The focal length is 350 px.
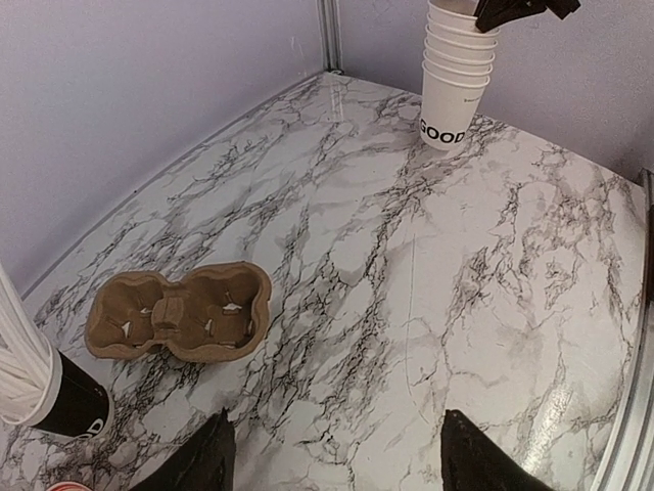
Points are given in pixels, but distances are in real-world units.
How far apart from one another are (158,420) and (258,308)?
0.510ft

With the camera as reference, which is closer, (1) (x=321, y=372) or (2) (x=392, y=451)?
(2) (x=392, y=451)

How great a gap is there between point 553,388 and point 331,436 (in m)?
0.211

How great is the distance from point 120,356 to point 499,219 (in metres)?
0.453

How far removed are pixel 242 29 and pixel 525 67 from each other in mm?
529

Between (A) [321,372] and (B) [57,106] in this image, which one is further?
(B) [57,106]

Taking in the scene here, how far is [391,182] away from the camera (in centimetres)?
45.4

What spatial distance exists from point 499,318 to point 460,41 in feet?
0.975

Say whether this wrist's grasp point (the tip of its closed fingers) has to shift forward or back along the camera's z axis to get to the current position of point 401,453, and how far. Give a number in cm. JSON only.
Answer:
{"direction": "forward", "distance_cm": 15.8}

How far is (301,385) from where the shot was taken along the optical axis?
297 millimetres

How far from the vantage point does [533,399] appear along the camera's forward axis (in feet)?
0.856

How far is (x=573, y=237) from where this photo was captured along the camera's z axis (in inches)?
14.46

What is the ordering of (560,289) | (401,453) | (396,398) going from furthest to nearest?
1. (560,289)
2. (396,398)
3. (401,453)

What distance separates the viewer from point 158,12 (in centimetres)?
40.5

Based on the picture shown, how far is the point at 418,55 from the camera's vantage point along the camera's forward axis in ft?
2.058

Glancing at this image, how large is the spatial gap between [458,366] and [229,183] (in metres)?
0.390

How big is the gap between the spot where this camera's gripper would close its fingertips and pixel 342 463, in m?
0.199

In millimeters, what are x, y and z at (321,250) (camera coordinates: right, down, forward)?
(-14, -3, 393)

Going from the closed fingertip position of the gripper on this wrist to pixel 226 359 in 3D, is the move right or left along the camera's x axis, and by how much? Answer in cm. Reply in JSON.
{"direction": "left", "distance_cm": 9.2}

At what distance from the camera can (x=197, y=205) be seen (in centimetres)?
46.6

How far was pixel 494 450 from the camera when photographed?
0.067 metres

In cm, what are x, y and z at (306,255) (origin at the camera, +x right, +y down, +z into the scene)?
(-3.1, 0.3, 39.1)

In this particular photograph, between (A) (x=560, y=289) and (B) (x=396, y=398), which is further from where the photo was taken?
(A) (x=560, y=289)

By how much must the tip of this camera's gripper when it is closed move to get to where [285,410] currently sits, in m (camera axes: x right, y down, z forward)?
(-0.044, 0.087, 0.190)

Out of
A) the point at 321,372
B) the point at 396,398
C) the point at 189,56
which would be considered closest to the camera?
the point at 396,398

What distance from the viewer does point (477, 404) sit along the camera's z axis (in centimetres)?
26.7

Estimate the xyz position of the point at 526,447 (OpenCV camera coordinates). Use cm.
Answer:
(16.8, 17.0, 23.5)
